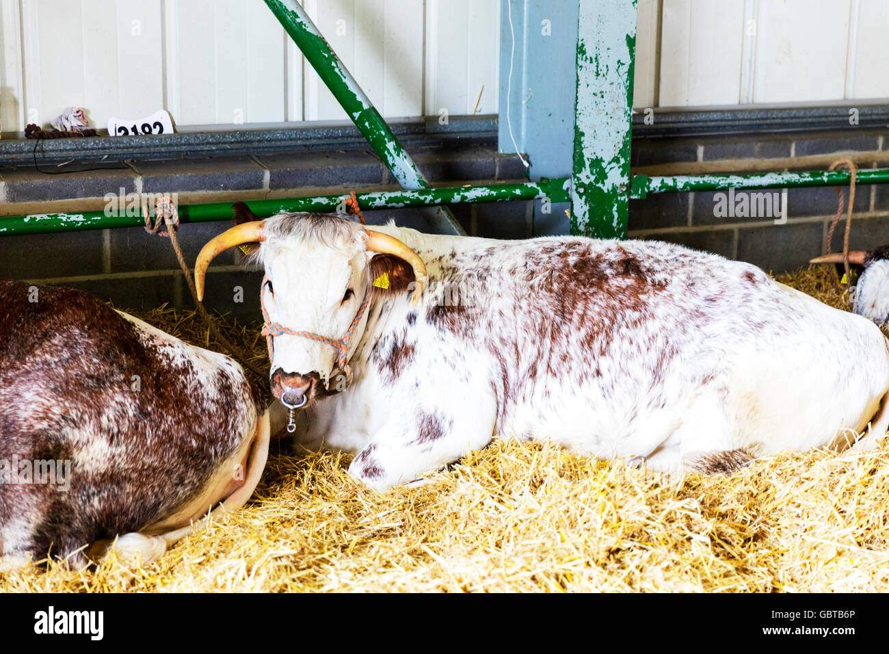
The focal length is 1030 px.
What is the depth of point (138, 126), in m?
4.777
